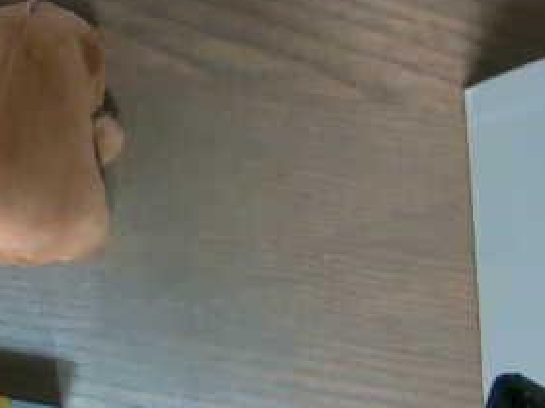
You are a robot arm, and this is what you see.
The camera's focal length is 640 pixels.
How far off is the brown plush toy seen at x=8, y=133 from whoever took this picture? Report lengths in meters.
0.214m
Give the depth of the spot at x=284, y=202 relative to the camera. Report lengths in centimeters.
32.8cm
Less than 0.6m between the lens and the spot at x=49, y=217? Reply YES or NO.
YES
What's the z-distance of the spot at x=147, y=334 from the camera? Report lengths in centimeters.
30.7cm
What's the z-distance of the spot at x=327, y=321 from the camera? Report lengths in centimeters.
33.2cm
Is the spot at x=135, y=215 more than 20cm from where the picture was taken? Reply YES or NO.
YES
